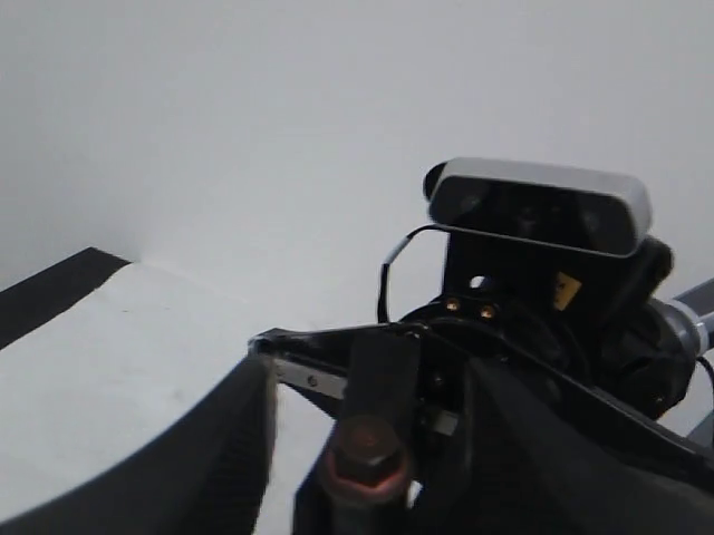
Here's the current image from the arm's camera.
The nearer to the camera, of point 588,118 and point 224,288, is point 588,118.
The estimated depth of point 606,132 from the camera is 552 millimetres.
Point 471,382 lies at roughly 115 millimetres from the camera.
